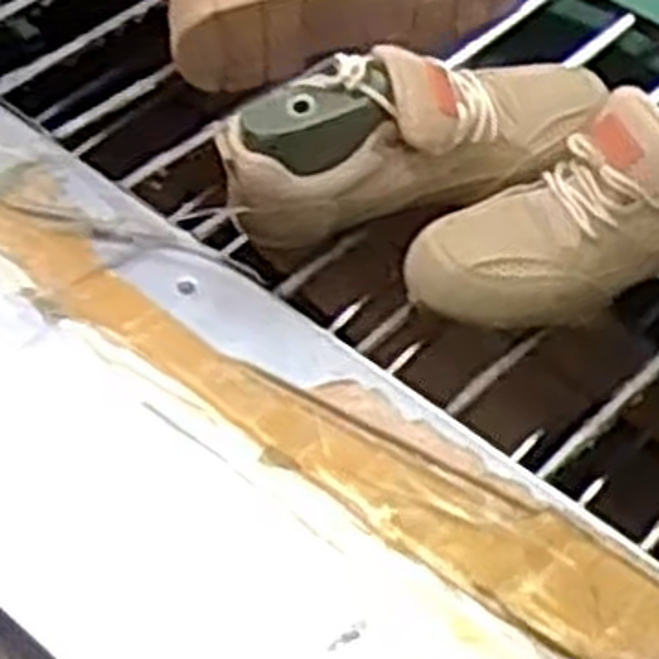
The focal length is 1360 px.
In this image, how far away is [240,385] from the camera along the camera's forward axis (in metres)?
0.80

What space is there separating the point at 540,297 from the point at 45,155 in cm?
35.6

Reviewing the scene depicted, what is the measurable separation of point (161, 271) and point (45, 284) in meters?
0.07

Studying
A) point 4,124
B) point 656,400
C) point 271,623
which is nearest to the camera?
point 271,623

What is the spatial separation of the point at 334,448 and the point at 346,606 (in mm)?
98

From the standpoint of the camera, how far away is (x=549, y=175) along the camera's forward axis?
0.86 metres

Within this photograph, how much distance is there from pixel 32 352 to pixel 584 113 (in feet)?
1.29

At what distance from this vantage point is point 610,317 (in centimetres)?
135.3

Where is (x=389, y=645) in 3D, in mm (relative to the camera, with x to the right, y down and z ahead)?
(30, 158, 690)

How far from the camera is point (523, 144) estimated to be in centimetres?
92.1

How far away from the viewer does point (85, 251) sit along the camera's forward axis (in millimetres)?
877

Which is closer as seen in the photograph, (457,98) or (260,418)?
(260,418)

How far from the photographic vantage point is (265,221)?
895mm

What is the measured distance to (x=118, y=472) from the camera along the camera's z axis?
0.77 meters

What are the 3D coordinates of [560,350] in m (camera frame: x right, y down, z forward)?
(0.240, 0.022, 1.404)

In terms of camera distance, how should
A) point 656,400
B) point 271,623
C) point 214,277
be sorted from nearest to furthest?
point 271,623 → point 214,277 → point 656,400

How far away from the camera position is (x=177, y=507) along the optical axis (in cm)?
75.7

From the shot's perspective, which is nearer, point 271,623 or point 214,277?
point 271,623

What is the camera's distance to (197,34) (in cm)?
101.7

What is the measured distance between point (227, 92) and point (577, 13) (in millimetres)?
317

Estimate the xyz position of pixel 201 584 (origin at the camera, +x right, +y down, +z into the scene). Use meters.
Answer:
(-0.066, 0.133, 0.726)

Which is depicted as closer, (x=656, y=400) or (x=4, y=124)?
(x=4, y=124)

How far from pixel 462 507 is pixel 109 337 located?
24.5cm
